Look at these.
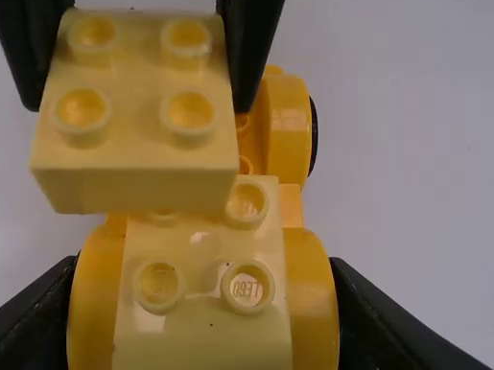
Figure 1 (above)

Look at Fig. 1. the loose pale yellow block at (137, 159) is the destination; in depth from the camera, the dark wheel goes closer
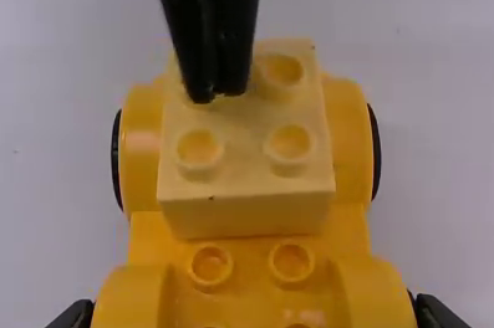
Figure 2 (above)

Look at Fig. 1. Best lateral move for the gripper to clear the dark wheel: left.
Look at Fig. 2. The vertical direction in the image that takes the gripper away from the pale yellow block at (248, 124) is down.
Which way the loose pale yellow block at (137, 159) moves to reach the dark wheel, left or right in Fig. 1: right.
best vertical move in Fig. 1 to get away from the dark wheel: down
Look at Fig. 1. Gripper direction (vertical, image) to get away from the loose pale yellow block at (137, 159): down.
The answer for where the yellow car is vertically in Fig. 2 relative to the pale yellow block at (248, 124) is down.
